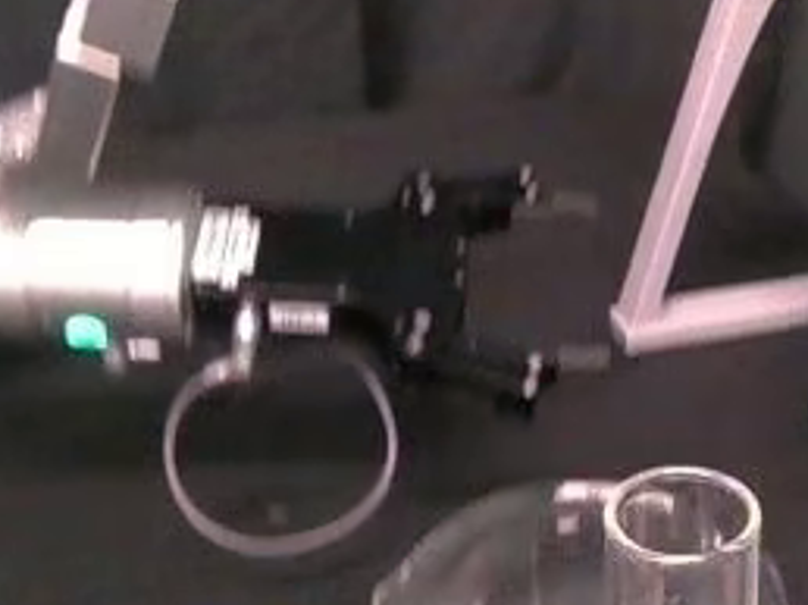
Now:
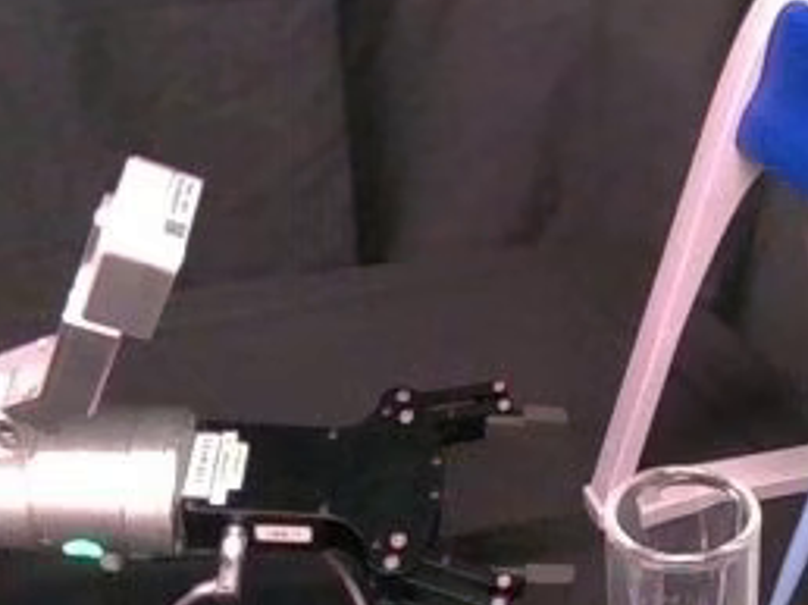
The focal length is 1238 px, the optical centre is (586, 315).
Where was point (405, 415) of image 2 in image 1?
[426, 202]
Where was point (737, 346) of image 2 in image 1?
[762, 187]
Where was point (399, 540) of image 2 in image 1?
[423, 321]
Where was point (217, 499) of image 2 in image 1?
[228, 283]
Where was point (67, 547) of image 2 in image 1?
[69, 328]
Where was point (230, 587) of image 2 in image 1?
[243, 372]
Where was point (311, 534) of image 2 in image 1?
[329, 319]
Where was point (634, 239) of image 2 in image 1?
[653, 87]
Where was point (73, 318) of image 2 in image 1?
[67, 50]
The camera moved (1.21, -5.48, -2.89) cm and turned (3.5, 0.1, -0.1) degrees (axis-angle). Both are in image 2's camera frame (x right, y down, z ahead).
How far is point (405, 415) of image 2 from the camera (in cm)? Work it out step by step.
Match in image 1: (426, 202)
Lens distortion: small
Corrected for the turn = (426, 202) rotated by (-3.5, -0.1, 0.1) degrees = (425, 278)
Parallax in y = 278 - 415 = -137 px
Pixels from centre = 278 - 315 = -37 px
Depth = (focal length * move down - pixels from centre * move ahead) / parallax = (1238 * (-5.48) - (-37) * (-2.89)) / (-137) = (-6784.24 - 106.93) / (-137) = -6891.17 / (-137) = 50.3 cm
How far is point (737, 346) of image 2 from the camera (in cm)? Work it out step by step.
Match in image 1: (762, 187)
Lens distortion: small
Corrected for the turn = (762, 187) rotated by (-3.5, -0.1, 0.1) degrees = (759, 263)
Parallax in y = 263 - 346 = -83 px
Pixels from centre = 263 - 315 = -52 px
Depth = (focal length * move down - pixels from centre * move ahead) / parallax = (1238 * (-5.48) - (-52) * (-2.89)) / (-83) = (-6784.24 - 150.28) / (-83) = -6934.52 / (-83) = 83.5 cm
